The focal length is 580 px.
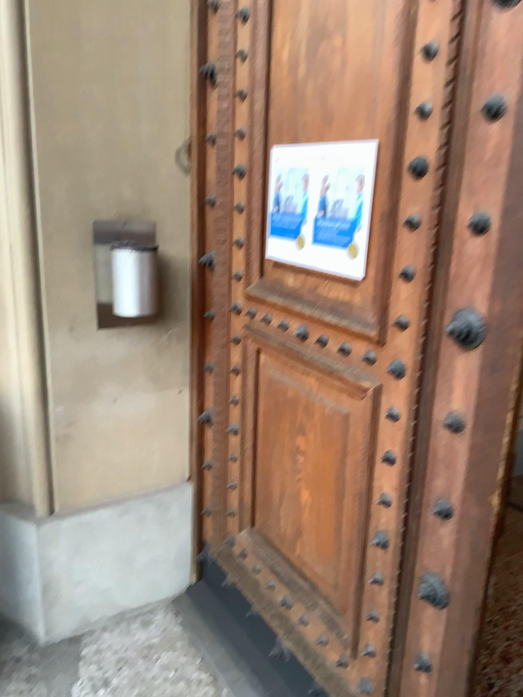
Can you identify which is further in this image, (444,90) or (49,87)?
(49,87)

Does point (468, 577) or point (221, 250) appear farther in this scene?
point (221, 250)

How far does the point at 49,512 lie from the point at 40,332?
0.63 m

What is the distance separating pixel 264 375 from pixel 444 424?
71cm

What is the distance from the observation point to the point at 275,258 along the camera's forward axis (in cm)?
163

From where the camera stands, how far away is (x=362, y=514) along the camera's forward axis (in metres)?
1.39

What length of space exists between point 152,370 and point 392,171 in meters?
1.17

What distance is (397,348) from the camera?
1240mm

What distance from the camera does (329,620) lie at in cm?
159

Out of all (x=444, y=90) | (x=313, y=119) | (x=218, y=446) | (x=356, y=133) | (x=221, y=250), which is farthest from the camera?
(x=218, y=446)

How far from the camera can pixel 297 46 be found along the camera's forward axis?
1456mm

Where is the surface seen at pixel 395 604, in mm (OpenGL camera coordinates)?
(304, -596, -1307)

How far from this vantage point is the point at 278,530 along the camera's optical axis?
1793mm

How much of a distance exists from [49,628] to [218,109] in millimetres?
1853

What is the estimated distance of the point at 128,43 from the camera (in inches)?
68.5

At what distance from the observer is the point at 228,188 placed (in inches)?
70.0

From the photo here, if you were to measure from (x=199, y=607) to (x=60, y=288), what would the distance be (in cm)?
129

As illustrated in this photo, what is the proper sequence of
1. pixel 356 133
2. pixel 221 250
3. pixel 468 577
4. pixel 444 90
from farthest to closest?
pixel 221 250
pixel 356 133
pixel 468 577
pixel 444 90

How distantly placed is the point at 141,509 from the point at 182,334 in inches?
26.1

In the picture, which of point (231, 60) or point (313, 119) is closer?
point (313, 119)

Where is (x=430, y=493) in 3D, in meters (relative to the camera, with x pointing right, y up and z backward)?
(0.35, -0.31, -1.19)

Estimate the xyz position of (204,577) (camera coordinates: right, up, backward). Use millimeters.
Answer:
(-217, -915, -2240)

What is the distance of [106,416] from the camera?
2.00 meters
